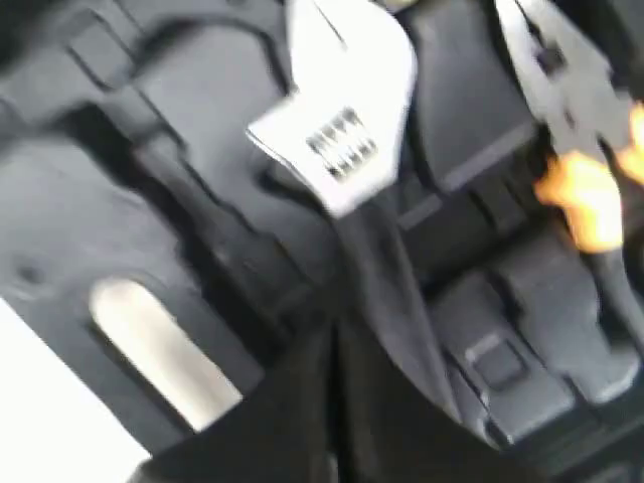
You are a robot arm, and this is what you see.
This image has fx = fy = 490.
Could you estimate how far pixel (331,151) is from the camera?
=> about 14.1 centimeters
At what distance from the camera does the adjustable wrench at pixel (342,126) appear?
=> about 14.0 centimeters
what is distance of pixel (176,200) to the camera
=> about 16.1 centimeters
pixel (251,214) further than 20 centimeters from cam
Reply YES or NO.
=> NO
